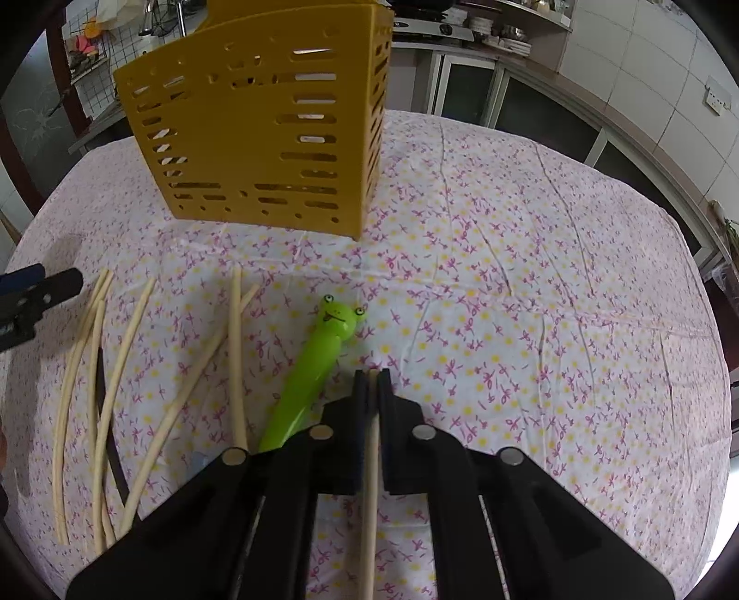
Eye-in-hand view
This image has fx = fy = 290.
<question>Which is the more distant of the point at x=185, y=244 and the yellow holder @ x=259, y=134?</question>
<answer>The point at x=185, y=244.</answer>
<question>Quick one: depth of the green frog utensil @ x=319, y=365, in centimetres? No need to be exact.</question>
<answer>12 cm.</answer>
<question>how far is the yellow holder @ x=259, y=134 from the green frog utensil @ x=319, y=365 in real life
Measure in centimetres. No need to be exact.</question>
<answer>11 cm.</answer>
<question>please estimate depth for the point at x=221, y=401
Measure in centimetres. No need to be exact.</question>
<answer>12 cm.</answer>
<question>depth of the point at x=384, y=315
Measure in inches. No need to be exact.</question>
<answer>6 in.</answer>
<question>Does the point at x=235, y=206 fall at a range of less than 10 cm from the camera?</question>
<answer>No.</answer>
